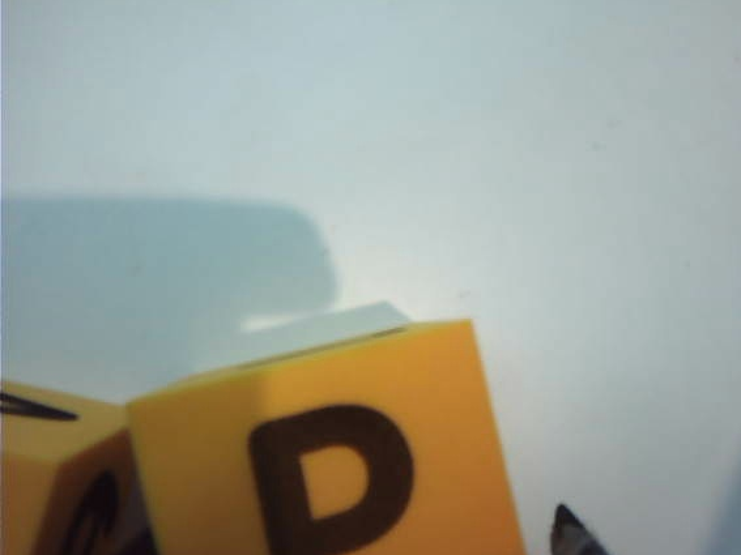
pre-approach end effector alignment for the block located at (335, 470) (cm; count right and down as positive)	-0.4, -1.5
